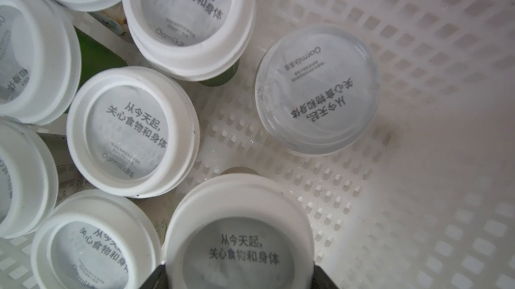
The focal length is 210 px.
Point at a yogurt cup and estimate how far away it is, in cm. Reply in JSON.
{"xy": [191, 11], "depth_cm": 11.2}
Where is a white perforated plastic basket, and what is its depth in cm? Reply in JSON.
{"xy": [418, 203], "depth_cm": 14.5}
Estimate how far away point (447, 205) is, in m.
0.128
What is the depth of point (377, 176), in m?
0.179
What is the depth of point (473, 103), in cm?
12.8
